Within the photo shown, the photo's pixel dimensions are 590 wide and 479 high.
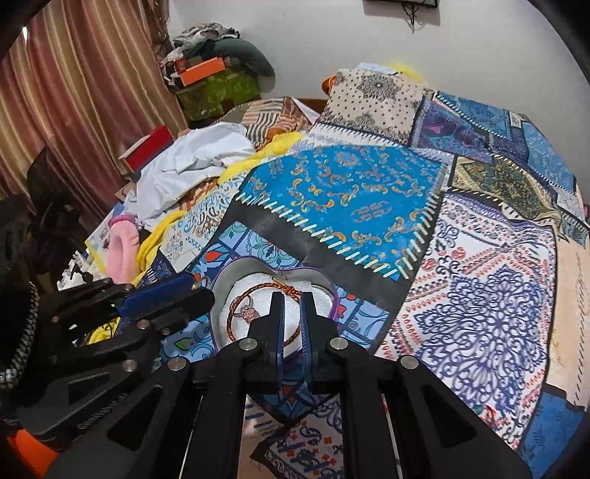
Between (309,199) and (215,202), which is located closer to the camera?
(309,199)

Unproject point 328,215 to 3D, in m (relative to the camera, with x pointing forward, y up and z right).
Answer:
(0.235, 0.029, 0.043)

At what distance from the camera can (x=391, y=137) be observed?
1.310 feet

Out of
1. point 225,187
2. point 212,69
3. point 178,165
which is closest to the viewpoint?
point 225,187

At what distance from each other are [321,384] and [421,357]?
0.091 m

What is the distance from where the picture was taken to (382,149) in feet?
1.018

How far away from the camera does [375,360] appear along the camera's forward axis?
72 mm

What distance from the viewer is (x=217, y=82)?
3.652 ft

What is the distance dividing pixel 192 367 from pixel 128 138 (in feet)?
5.927

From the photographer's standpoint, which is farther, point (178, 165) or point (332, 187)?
point (178, 165)

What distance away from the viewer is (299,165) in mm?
269

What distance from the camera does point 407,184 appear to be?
25.1cm

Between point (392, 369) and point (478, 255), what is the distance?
0.187 metres

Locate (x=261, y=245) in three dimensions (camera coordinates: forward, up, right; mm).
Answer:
(229, -2, -26)

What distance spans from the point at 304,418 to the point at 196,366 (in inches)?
3.40

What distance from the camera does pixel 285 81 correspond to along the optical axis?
132.8cm

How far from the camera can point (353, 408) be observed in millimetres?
49
